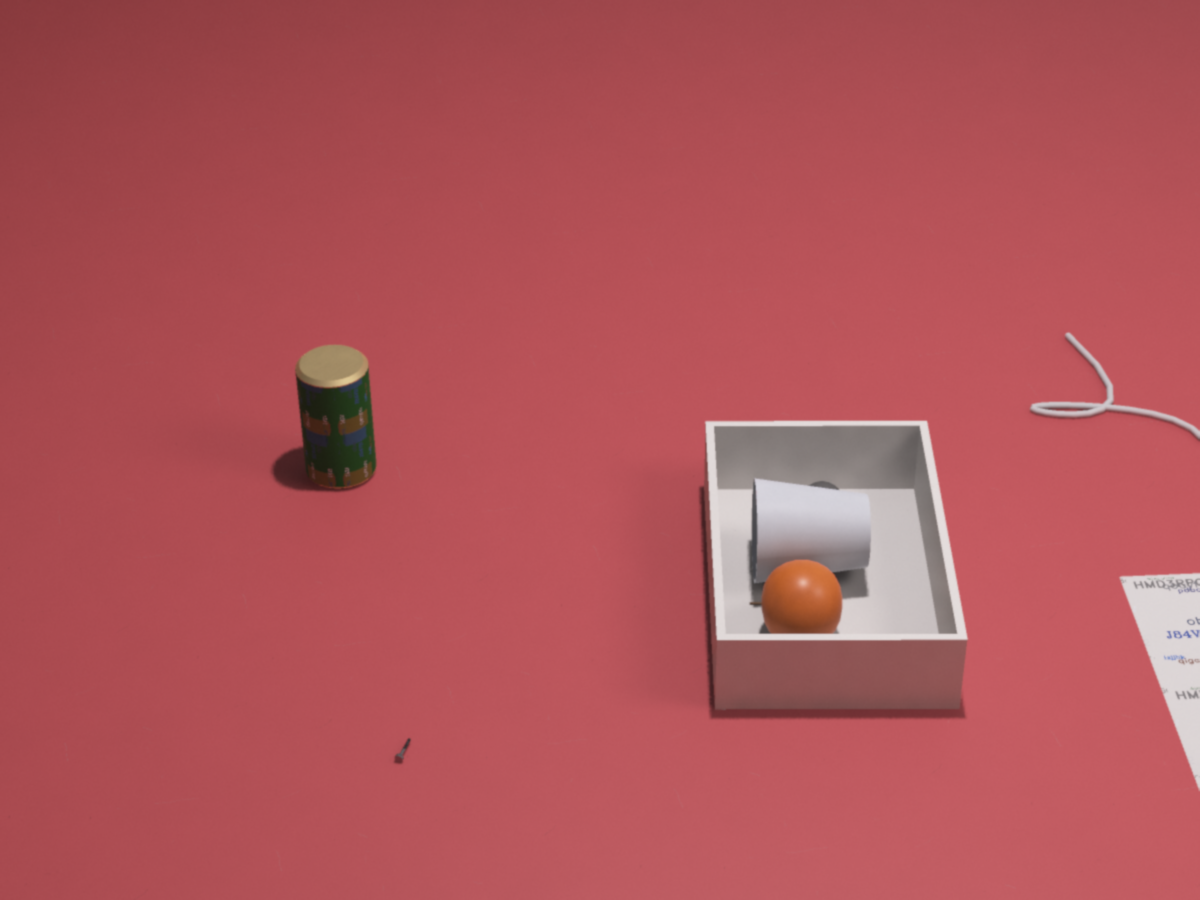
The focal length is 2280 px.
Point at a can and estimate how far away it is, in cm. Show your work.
Position in the image: (336, 416)
Opposite edges: (329, 345), (341, 488)
Span in the image = √((341 − 329)² + (488 − 345)²) = 144 px
True span ≈ 13.4 cm
Depth = focal length × true span / span in the image = 2280 × 13.4 / 144 = 212.2 cm
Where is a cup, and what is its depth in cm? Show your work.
Position in the image: (808, 527)
Opposite edges: (752, 531), (870, 531)
Span in the image = 870 − 752 = 118 px
True span ≈ 10.2 cm
Depth = focal length × true span / span in the image = 2280 × 10.2 / 118 = 197.1 cm
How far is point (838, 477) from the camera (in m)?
2.093
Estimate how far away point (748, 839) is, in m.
1.750
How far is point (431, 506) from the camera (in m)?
2.090
